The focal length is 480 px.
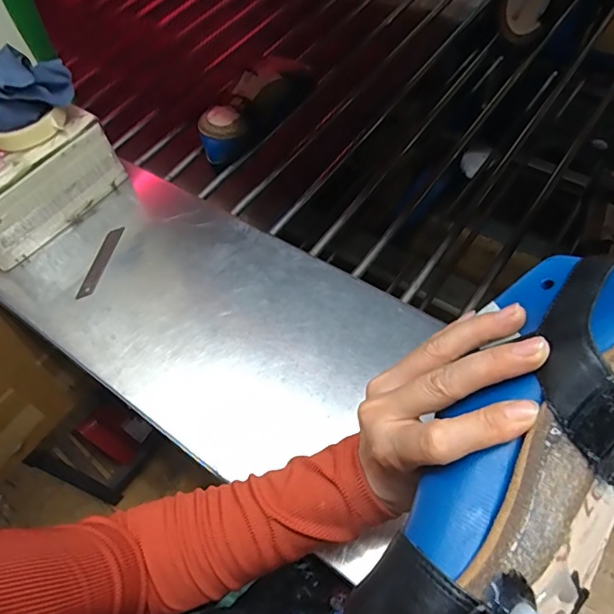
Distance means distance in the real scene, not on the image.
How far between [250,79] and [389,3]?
0.40m

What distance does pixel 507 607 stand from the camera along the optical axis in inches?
6.63

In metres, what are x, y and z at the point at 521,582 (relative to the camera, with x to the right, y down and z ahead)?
(0.080, 0.102, 0.180)

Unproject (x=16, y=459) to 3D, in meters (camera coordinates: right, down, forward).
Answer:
(-0.499, 0.262, 0.834)

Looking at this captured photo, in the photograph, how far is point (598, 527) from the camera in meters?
0.20

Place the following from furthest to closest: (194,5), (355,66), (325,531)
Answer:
(194,5) > (355,66) > (325,531)

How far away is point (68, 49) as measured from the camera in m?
0.94

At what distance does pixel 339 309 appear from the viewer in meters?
0.49

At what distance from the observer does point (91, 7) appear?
3.367 feet

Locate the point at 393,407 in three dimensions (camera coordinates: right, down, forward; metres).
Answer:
(0.043, 0.050, 0.242)

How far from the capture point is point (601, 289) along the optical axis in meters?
0.22

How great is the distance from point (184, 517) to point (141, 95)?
707mm

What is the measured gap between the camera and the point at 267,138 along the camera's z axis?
2.379 ft

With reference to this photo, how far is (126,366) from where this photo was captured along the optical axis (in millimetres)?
486

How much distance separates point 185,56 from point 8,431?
69.5cm

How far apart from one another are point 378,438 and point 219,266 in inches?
13.75

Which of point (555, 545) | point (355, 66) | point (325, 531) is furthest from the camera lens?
point (355, 66)

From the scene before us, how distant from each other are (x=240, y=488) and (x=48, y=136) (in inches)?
18.03

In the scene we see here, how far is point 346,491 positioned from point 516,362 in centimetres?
13.2

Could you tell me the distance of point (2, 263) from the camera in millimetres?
560

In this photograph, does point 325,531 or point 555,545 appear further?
point 325,531

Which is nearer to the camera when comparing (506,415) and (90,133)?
(506,415)

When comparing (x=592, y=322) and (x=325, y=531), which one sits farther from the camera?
(x=325, y=531)
